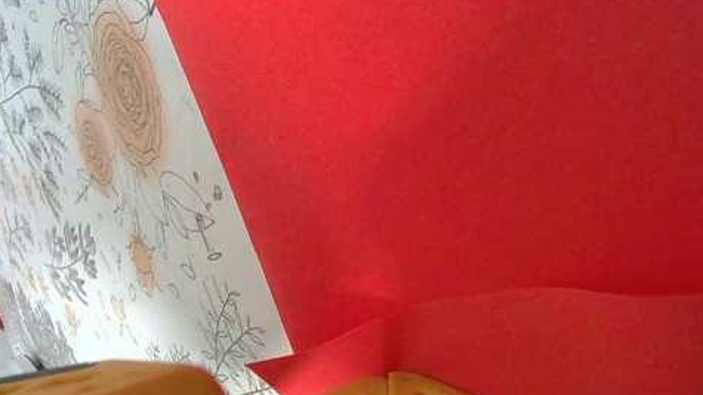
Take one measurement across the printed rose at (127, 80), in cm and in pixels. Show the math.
Actual span ~ 4.1 cm
Edges: (110, 0), (145, 166)
Apparent span = sqrt((145 - 110)**2 + (166 - 0)**2) = 170 px
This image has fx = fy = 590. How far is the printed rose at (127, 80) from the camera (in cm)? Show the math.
Depth = focal length * actual span / apparent span = 590 * 4.1 / 170 = 14.2 cm
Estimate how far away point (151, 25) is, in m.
0.12
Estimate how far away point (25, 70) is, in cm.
21.0
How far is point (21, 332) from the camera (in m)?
0.43
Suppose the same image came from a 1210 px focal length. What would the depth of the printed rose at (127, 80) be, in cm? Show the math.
Depth = focal length * actual span / apparent span = 1210 * 4.1 / 170 = 29.2 cm
